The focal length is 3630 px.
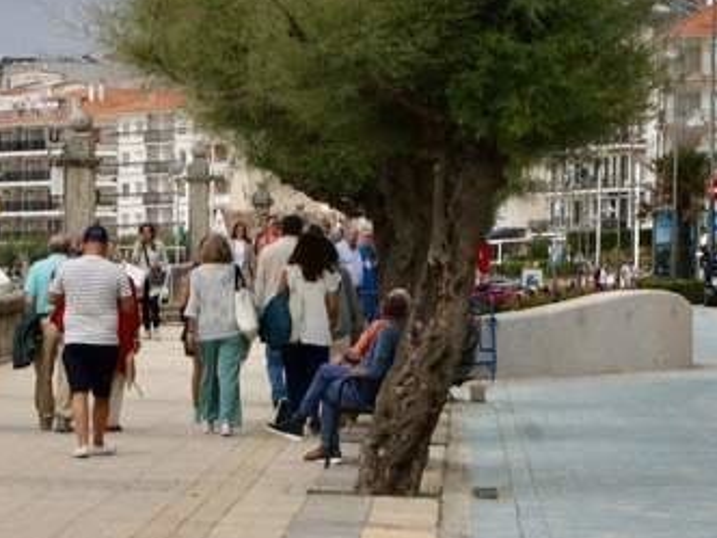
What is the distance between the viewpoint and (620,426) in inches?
1259

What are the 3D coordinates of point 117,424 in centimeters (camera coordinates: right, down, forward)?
(-197, 127, 2965)

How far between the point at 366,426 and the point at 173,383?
8.96 meters

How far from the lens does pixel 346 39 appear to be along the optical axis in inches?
1409

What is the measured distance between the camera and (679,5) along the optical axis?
1566 inches

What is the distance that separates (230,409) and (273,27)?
11.7 meters

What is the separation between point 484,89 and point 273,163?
12.8 m

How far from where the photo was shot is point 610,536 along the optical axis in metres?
20.0

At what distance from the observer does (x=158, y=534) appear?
19.4 metres

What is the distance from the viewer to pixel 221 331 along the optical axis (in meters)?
28.8

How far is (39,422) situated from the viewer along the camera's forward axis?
30.0 metres

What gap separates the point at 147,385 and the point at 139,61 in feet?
37.4

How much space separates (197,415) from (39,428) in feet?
5.18

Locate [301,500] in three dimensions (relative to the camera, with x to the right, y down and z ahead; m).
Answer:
(-0.35, 1.41, 22.19)

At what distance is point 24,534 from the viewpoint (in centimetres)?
1922

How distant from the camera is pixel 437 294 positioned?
922 inches

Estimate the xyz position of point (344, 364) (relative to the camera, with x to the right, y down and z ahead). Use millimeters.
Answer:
(-100, 680, 25994)
